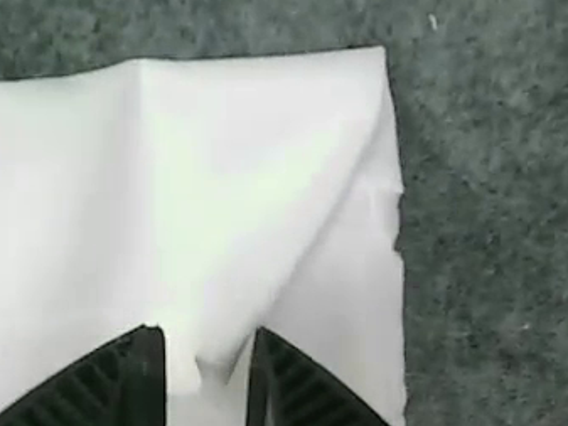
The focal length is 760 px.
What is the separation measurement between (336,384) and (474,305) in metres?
0.07

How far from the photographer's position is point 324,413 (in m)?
0.11

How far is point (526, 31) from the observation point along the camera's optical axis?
0.15m

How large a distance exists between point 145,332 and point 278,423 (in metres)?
0.03

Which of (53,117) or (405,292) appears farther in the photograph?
(405,292)

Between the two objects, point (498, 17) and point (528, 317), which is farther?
point (528, 317)

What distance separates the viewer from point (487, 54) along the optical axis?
0.504ft

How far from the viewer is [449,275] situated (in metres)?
0.17

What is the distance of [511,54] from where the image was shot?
15.4cm

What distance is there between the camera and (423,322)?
173 mm

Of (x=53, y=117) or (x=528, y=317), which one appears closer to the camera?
(x=53, y=117)

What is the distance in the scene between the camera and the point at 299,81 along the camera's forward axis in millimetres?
137

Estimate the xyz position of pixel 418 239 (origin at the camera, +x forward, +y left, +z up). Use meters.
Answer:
(0.166, -0.029, -0.006)

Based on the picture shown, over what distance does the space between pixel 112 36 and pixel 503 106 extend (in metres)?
0.08

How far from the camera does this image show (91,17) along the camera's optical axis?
0.465ft

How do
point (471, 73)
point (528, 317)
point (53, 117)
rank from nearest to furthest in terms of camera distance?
point (53, 117) → point (471, 73) → point (528, 317)

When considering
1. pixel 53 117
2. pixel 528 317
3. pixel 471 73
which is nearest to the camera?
pixel 53 117

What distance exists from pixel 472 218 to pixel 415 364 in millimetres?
37

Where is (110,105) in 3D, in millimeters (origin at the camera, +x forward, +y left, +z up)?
(132, 31, 19)

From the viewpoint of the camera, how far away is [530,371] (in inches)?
7.12

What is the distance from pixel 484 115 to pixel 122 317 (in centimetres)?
8.3

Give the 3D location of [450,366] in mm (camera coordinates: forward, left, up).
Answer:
(178, -38, -35)

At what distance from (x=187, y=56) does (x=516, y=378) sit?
0.11 metres
